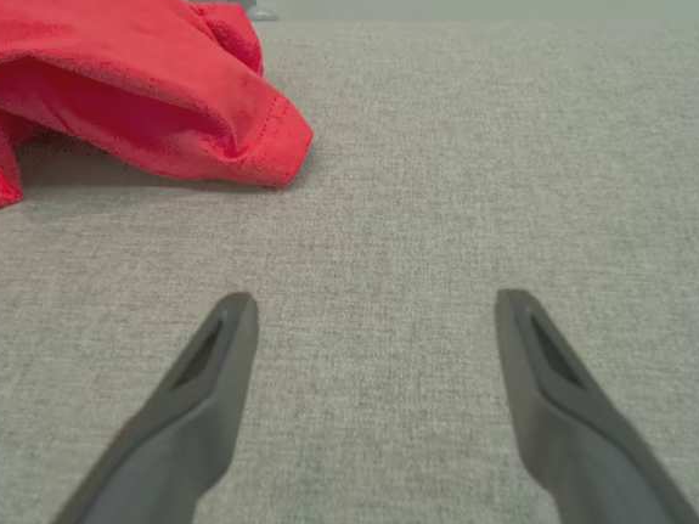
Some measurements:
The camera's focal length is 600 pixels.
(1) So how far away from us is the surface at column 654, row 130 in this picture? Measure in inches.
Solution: 9.3 inches
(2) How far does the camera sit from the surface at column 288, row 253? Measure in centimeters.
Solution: 18.8 centimeters
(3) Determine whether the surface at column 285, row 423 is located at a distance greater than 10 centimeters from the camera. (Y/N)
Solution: Y
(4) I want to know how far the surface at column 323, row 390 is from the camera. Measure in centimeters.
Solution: 15.6 centimeters
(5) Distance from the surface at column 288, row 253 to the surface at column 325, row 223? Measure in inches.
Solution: 0.7 inches
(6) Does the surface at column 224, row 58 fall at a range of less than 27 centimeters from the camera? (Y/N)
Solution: Y
